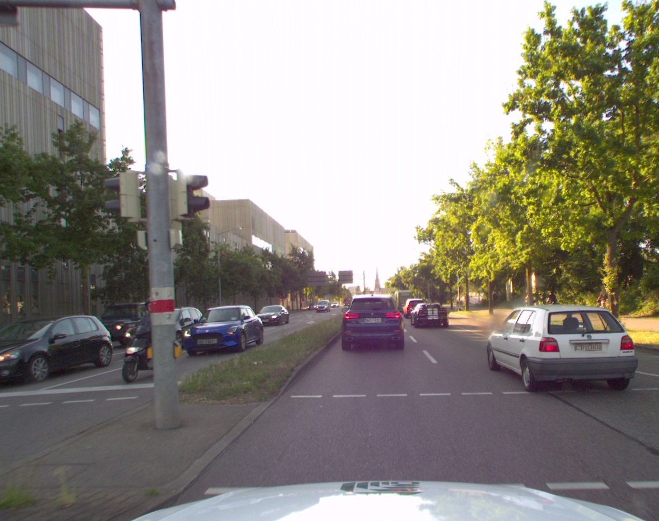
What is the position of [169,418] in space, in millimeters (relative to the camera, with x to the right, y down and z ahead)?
(-1922, 1909, 5937)

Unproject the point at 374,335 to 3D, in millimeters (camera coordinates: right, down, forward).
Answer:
(1319, 2172, 13769)

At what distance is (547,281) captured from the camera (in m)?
40.7

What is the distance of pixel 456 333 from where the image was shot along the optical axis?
20546mm

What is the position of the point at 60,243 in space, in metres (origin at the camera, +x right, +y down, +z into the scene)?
(-14.82, -0.80, 28.56)

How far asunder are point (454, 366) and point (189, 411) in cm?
619

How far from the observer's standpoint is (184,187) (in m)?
6.21

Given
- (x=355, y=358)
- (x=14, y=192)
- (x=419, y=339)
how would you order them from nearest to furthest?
(x=355, y=358), (x=419, y=339), (x=14, y=192)

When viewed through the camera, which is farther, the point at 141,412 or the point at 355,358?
the point at 355,358

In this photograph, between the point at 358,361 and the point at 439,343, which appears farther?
the point at 439,343

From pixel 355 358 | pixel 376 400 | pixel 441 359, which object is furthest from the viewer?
pixel 355 358

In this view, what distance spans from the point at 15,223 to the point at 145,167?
33847mm

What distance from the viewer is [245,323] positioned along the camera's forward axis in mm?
15793

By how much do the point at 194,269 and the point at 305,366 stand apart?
33.2 m

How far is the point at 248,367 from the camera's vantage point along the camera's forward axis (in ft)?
31.0

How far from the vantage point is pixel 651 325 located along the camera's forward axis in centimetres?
1858

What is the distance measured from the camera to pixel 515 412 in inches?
240

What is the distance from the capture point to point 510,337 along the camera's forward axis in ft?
27.9

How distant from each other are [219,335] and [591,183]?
1309cm

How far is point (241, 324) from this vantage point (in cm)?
1524

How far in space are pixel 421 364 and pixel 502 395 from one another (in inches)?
151

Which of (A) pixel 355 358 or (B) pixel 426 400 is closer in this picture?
(B) pixel 426 400

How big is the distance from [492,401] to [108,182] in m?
5.83
